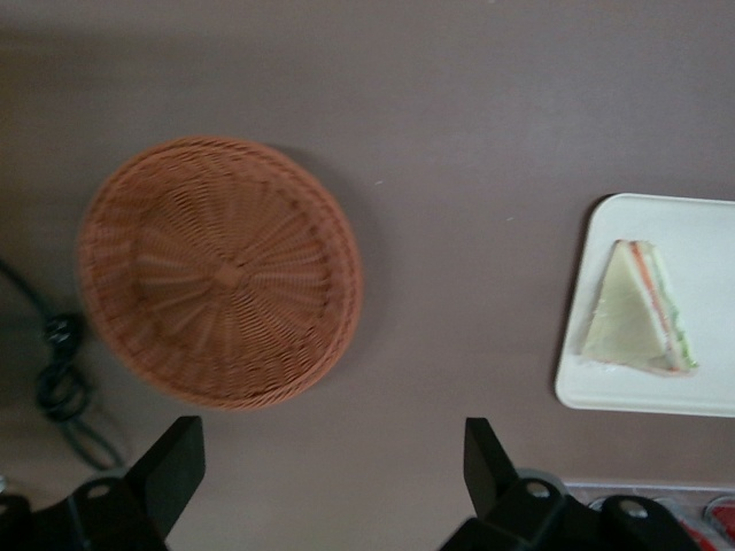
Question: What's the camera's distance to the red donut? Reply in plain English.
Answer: There isn't a red donut in this view.

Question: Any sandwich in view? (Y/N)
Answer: Y.

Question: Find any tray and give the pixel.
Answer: (703, 234)

